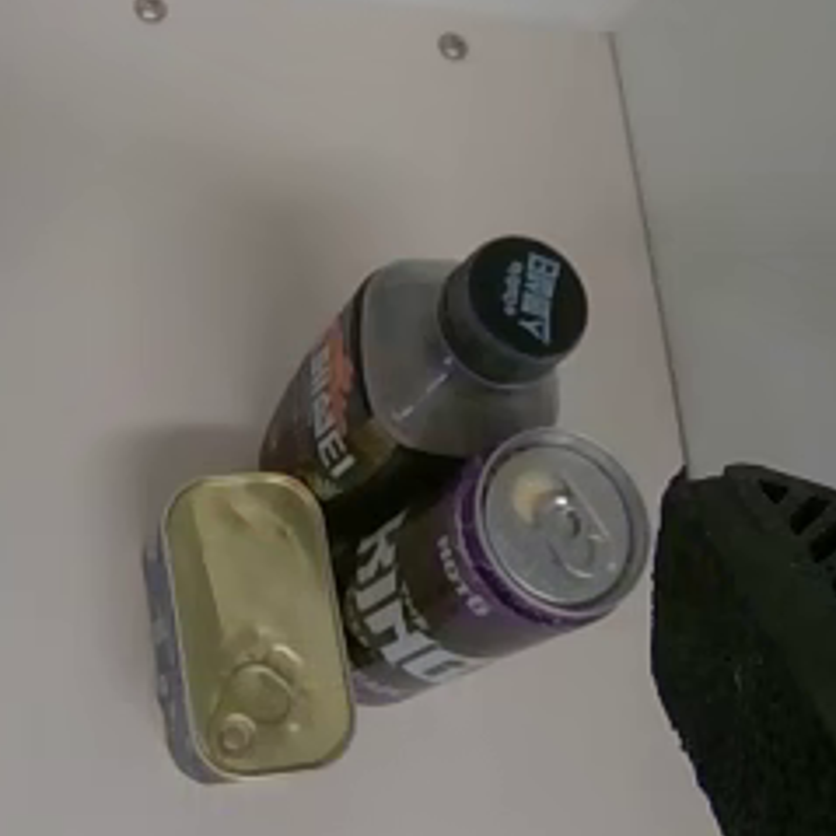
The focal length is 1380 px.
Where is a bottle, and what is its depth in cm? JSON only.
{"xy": [438, 362], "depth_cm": 40.4}
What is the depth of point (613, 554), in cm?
38.4
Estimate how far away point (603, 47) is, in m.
0.653
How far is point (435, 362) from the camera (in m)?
0.404
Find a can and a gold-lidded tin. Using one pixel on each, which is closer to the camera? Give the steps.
Can: pixel (533, 543), depth ~ 37.8 cm
Gold-lidded tin: pixel (253, 666), depth ~ 44.7 cm
Comparison: 37.8 < 44.7
Closer to the camera: can
